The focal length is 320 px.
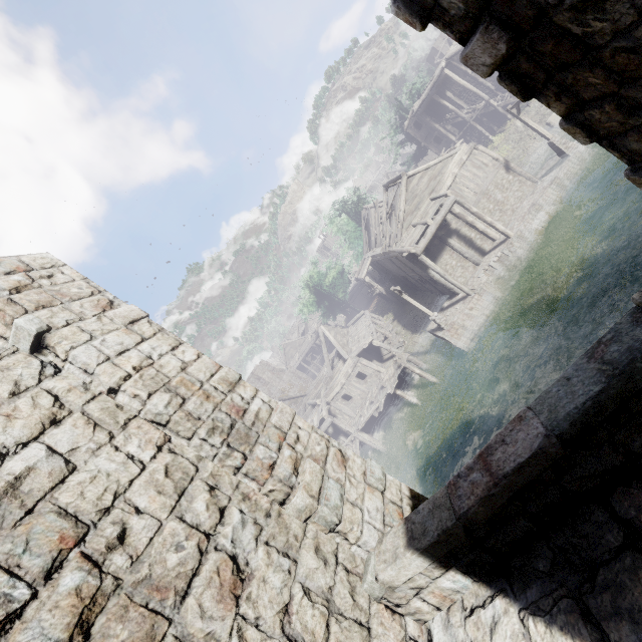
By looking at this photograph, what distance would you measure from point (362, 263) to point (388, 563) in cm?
3589

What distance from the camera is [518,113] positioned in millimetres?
21094

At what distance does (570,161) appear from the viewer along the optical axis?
20703mm

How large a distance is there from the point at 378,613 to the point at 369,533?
732 mm

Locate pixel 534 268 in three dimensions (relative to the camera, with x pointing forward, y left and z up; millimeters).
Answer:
(19625, -13032, 3220)

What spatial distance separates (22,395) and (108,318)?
135cm

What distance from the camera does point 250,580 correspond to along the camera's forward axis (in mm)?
3051

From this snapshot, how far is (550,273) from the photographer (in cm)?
1802

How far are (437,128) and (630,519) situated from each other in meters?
41.6

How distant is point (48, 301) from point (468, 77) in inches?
1665

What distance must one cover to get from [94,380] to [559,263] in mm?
21487

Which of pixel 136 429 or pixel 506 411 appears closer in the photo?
pixel 136 429

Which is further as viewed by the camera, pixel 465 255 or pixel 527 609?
pixel 465 255

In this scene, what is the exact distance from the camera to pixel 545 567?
2885mm

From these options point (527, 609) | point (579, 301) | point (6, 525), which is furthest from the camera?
point (579, 301)

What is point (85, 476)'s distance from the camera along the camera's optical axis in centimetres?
295

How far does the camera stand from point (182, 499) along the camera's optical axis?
129 inches

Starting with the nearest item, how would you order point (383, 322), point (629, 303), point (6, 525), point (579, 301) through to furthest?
point (6, 525), point (629, 303), point (579, 301), point (383, 322)

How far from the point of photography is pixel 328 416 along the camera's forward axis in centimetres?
2573

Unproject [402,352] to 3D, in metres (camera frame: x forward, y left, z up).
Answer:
(25.86, -6.59, -2.55)

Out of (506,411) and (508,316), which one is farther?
(508,316)

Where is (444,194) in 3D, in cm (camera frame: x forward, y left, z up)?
(2191, -845, 866)

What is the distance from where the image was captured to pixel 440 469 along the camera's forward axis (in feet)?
57.6
